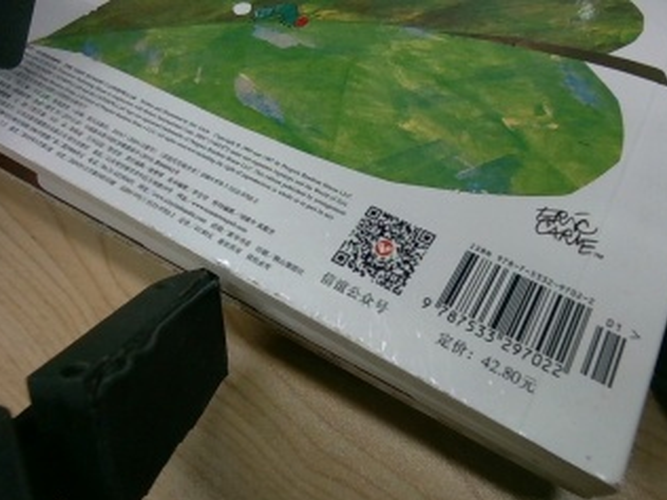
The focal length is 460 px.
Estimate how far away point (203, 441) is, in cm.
9.6
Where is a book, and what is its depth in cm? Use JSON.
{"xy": [423, 163], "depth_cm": 8.7}
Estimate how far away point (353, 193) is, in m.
0.084
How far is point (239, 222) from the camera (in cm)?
8.1
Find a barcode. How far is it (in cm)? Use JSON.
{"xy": [499, 298], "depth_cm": 7.4}
